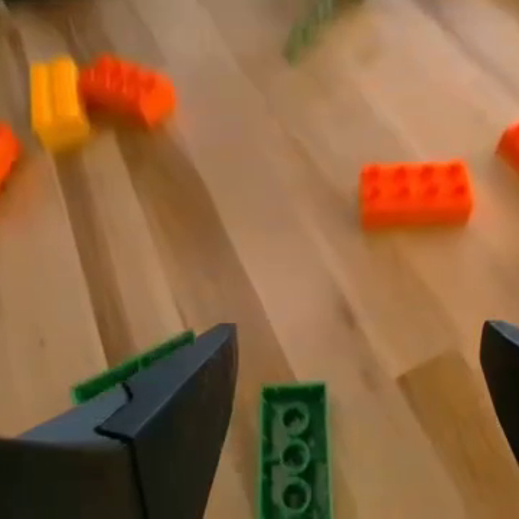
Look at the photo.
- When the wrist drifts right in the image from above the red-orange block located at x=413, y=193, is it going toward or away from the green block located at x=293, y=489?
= away from
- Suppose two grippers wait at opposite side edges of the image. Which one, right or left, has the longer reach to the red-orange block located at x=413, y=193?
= left
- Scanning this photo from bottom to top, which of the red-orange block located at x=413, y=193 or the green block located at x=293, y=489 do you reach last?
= the red-orange block
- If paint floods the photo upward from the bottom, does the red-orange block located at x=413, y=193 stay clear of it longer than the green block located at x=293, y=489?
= yes
